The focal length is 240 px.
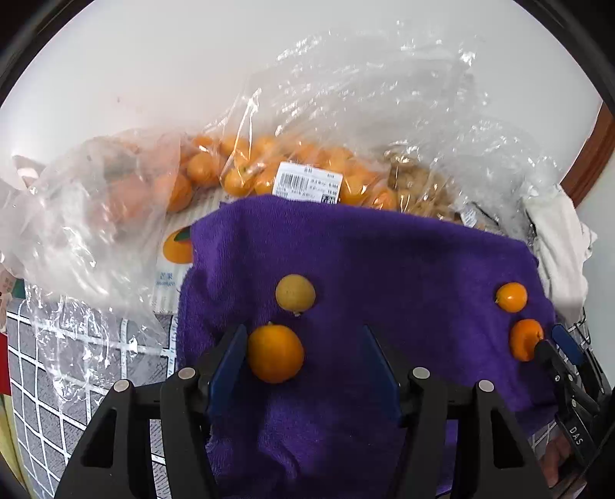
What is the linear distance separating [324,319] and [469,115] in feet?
0.941

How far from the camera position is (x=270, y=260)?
16.4cm

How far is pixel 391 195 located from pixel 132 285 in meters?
0.238

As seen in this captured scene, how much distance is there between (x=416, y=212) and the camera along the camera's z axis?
0.208 m

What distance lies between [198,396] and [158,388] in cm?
1.7

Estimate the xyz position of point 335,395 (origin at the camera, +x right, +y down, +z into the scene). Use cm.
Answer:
(2.1, 8.3, 13.4)

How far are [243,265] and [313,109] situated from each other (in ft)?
0.518

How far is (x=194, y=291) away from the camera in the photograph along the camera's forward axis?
0.120 meters

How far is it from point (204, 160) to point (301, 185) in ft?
0.334

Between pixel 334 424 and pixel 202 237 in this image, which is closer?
pixel 334 424

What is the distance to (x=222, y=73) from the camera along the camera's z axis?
0.175 meters

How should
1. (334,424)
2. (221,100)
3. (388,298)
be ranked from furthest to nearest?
(221,100) > (388,298) > (334,424)

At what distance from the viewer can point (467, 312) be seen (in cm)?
17.4

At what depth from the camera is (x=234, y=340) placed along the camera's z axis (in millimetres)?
97

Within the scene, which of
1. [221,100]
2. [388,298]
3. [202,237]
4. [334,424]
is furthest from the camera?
[221,100]

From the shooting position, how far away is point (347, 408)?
0.131 m

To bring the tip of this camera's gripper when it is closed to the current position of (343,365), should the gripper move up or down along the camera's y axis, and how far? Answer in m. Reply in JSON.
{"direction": "down", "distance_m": 0.031}

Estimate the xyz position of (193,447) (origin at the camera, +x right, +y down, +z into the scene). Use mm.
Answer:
(-28, 46, 42)

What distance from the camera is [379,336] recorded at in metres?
0.098

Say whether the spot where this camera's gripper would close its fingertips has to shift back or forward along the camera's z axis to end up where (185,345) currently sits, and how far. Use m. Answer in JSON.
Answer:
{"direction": "back", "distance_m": 0.026}

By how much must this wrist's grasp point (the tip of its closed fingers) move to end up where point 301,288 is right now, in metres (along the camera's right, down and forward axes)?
(-0.001, -0.021, 0.018)

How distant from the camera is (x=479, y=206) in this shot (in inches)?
8.12

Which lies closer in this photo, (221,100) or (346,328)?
(346,328)

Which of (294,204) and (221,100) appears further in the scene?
(221,100)

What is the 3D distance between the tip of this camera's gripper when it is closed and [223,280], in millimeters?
54

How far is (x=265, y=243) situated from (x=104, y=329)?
0.145 meters

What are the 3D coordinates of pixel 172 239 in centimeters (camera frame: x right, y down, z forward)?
(-11.3, -2.3, 18.1)
